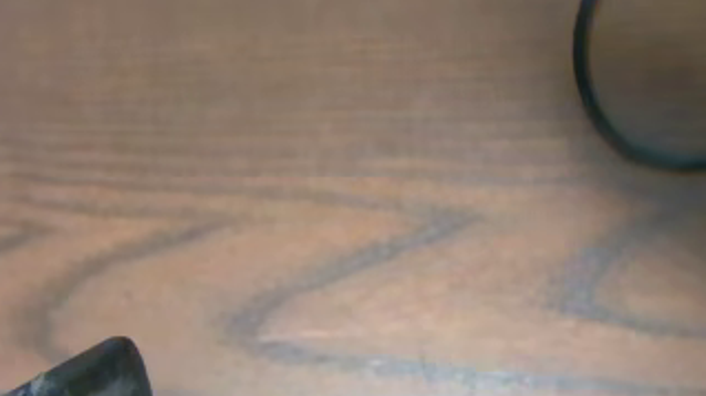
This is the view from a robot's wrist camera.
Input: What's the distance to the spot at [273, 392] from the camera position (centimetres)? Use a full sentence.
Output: The spot at [273, 392] has a depth from the camera of 30.6 cm.
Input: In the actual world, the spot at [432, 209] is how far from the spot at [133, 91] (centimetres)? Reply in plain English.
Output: Straight-line distance, the spot at [432, 209] to the spot at [133, 91]: 15.3 cm.
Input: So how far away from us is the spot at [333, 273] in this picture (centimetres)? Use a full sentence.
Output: From where the picture was taken, the spot at [333, 273] is about 30.8 cm away.
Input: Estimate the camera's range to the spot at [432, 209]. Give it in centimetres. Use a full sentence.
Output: The distance from the camera to the spot at [432, 209] is 30.1 cm.
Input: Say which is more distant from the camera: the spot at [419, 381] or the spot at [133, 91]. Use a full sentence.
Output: Of the spot at [419, 381] and the spot at [133, 91], the one sitting further away is the spot at [133, 91].
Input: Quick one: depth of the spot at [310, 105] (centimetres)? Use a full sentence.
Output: The spot at [310, 105] is at a depth of 32.6 cm.
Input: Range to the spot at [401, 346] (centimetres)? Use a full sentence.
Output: The spot at [401, 346] appears at a camera distance of 29.4 cm.
